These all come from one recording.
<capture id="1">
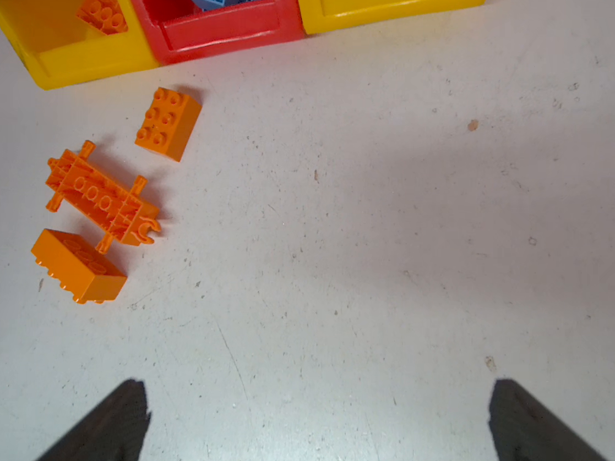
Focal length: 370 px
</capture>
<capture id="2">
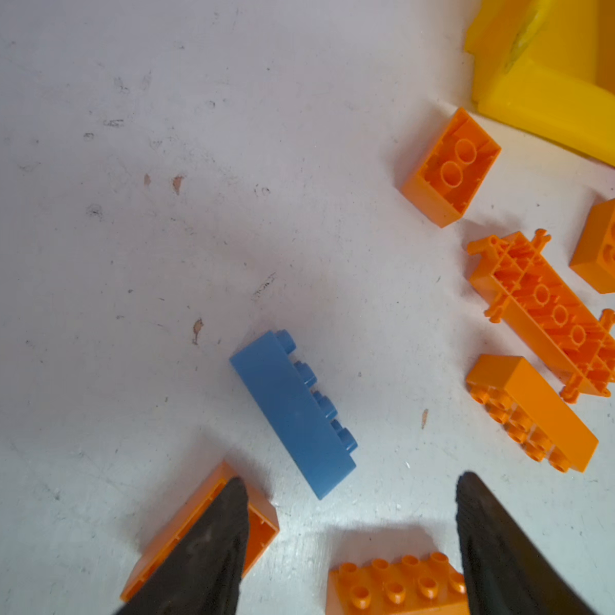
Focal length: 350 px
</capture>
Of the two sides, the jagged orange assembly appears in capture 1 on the left.
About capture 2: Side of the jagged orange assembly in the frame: right.
